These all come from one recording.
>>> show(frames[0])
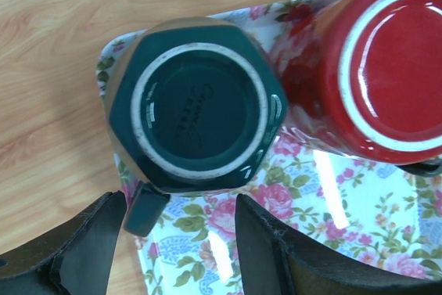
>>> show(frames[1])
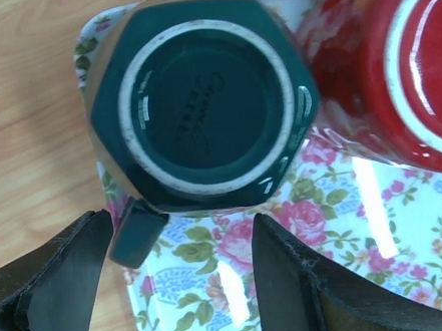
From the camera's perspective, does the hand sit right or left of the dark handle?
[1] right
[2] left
[1] right
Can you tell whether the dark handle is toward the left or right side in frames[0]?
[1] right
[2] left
[2] left
